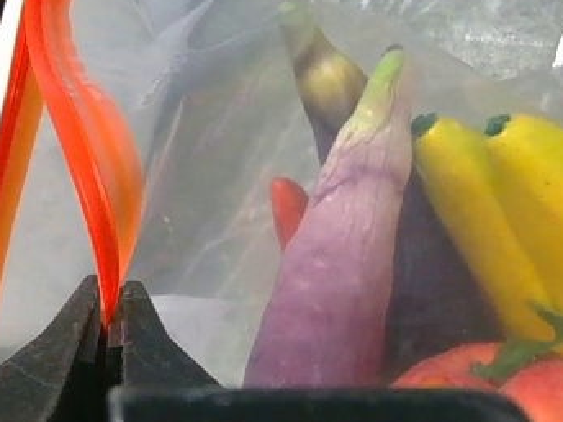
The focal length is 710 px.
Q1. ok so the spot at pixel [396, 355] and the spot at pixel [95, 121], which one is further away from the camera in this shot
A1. The spot at pixel [396, 355].

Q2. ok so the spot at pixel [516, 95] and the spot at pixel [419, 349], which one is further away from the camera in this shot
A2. The spot at pixel [516, 95].

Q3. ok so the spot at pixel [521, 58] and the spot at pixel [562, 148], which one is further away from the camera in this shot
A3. The spot at pixel [521, 58].

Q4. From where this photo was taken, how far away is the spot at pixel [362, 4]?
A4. 403 millimeters.

